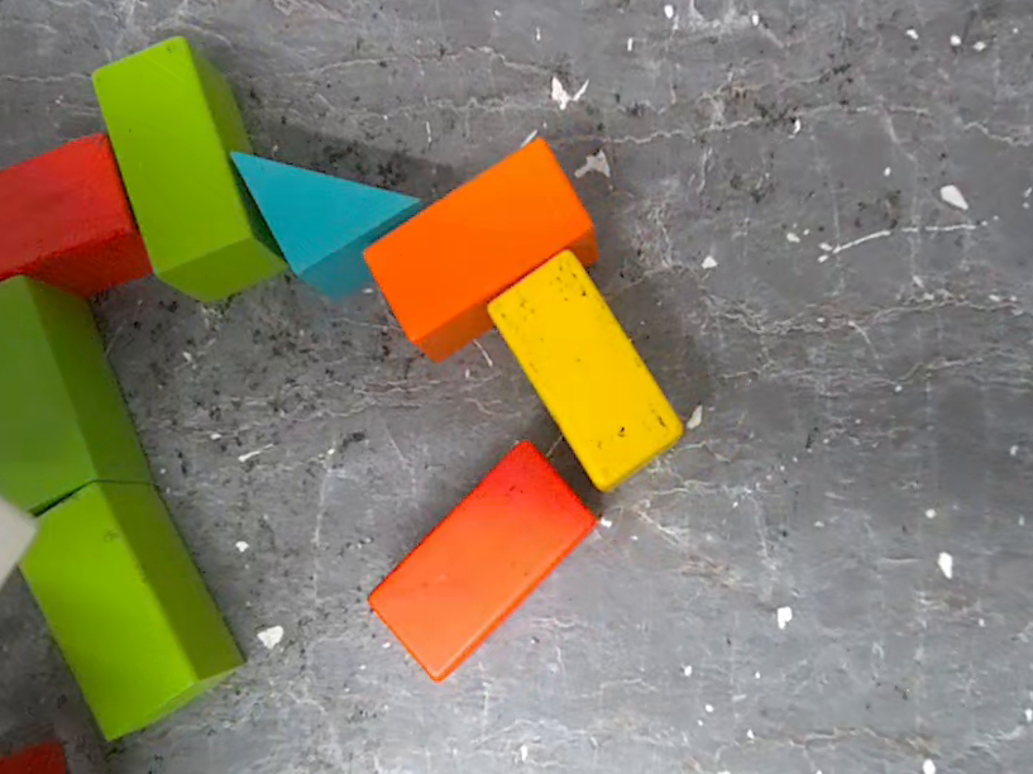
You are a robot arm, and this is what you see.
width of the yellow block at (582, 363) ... 2.8 cm
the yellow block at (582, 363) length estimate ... 5.8 cm
